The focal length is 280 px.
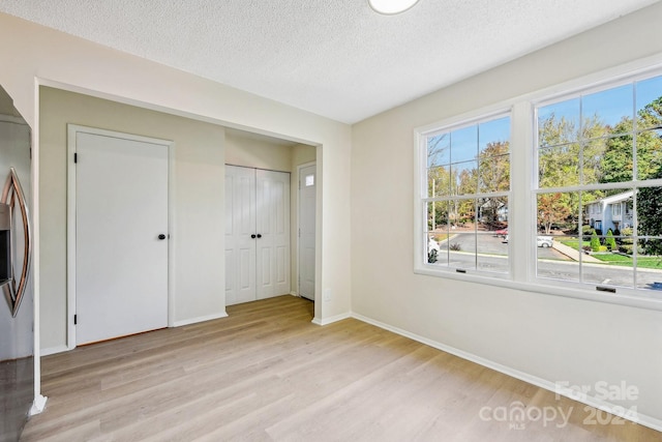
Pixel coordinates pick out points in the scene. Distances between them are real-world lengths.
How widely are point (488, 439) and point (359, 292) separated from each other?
2076 mm

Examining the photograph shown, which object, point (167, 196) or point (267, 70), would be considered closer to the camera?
point (267, 70)

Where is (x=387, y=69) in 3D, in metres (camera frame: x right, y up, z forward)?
(0.47, 1.26, 2.34)

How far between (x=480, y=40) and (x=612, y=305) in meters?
1.96

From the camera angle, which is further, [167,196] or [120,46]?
[167,196]

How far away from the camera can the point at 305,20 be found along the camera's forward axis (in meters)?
1.77

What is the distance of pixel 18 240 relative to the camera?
142 centimetres

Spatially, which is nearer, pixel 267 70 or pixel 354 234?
pixel 267 70

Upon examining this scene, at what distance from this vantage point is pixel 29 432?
161cm

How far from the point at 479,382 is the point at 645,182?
170 centimetres

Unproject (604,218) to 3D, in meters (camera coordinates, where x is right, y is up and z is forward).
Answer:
(1.83, 0.01, 1.88)

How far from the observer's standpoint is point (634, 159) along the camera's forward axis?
1769mm

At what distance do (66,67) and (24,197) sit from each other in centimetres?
99

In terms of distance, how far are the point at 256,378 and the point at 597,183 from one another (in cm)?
282

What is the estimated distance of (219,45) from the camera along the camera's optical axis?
6.63 ft

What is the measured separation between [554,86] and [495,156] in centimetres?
61

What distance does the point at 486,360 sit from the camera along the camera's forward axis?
7.74 ft

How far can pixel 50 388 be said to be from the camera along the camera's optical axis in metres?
2.01

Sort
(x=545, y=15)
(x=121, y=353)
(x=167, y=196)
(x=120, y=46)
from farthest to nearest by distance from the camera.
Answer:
(x=167, y=196) → (x=121, y=353) → (x=120, y=46) → (x=545, y=15)

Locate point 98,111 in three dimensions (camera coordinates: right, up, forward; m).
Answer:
(-2.31, 1.09, 2.78)

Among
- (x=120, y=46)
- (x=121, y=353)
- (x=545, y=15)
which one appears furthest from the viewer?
(x=121, y=353)

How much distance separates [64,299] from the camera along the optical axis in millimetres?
2617

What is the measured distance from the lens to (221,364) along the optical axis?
237 cm
